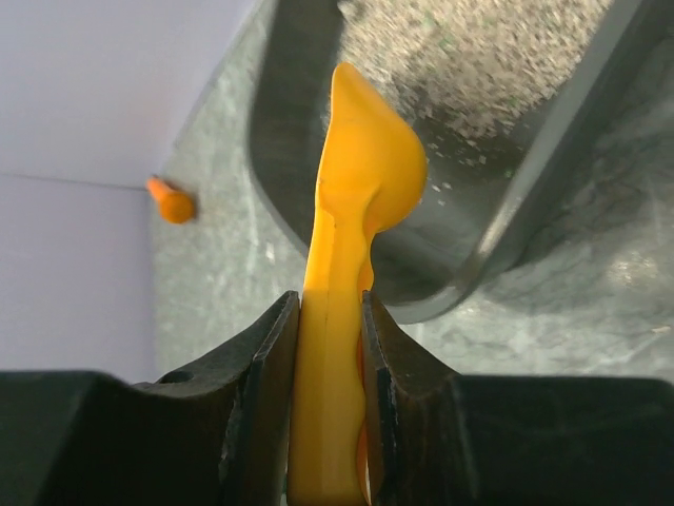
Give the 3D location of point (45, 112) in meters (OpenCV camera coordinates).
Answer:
(-0.474, -0.220, 0.648)

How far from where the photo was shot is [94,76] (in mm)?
594

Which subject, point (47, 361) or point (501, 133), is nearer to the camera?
point (501, 133)

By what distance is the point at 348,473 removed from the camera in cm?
10.6

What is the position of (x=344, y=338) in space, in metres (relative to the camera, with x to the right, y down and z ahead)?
(0.000, 0.027, 0.130)

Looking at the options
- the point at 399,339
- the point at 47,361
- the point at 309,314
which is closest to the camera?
the point at 399,339

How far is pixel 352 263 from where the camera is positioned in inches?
5.89

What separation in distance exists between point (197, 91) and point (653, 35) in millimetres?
634

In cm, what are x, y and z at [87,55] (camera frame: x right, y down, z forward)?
(-35.0, -26.6, 55.7)

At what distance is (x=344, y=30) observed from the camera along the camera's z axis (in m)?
0.33

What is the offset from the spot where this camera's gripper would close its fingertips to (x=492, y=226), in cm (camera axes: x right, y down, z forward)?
(6.2, -2.8, 0.8)

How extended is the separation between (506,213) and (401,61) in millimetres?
175

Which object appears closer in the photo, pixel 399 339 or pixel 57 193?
pixel 399 339

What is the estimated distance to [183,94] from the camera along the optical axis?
66.0 cm

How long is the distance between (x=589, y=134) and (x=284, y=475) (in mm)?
165

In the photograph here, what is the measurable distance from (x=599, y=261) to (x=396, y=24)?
0.21m

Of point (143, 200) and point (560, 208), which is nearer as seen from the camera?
point (560, 208)

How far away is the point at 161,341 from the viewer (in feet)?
2.49

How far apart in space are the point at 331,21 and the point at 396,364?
0.32m

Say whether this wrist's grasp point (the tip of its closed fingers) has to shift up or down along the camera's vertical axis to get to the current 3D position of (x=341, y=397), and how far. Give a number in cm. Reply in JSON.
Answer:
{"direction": "down", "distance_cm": 2.3}

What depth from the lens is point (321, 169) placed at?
175mm

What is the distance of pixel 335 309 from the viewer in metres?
0.14

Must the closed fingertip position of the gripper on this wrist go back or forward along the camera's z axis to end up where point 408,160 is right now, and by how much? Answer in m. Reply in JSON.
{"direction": "forward", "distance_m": 0.033}

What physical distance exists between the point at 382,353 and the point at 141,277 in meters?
0.89

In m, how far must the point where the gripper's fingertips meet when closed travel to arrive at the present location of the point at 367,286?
0.01

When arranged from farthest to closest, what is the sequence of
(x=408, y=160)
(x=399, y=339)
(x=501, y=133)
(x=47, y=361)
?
(x=47, y=361) → (x=501, y=133) → (x=408, y=160) → (x=399, y=339)

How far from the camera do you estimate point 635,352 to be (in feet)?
0.57
